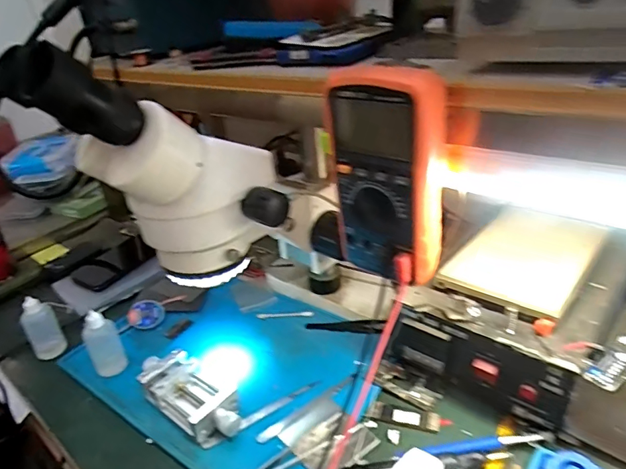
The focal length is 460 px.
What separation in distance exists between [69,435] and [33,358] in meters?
0.152

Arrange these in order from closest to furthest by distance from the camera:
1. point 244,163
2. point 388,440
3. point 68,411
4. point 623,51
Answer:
point 623,51 < point 244,163 < point 388,440 < point 68,411

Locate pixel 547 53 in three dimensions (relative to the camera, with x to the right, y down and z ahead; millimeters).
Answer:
(160, -124, 331)

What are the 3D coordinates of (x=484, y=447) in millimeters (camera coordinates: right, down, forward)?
(146, 183, 409)

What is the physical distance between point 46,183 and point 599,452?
2.998ft

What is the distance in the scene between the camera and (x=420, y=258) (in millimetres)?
393

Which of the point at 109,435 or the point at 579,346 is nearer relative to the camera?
the point at 579,346

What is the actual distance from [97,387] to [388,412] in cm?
32.3

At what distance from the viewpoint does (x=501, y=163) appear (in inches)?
16.30

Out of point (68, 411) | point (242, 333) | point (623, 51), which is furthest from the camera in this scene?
point (242, 333)

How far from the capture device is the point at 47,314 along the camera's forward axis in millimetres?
556

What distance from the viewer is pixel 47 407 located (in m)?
0.488

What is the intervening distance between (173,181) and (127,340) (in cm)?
32.6

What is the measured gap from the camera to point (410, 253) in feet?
1.283

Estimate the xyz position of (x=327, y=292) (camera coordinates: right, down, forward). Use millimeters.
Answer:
(19, 76, 609)

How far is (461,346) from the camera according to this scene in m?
0.465

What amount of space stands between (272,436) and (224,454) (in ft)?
0.158

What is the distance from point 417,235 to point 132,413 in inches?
13.53

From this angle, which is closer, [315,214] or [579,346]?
[579,346]

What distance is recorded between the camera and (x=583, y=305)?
441 millimetres

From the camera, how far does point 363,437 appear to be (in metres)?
0.427

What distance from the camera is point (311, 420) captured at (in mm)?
459

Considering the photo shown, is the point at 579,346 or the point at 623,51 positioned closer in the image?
the point at 623,51
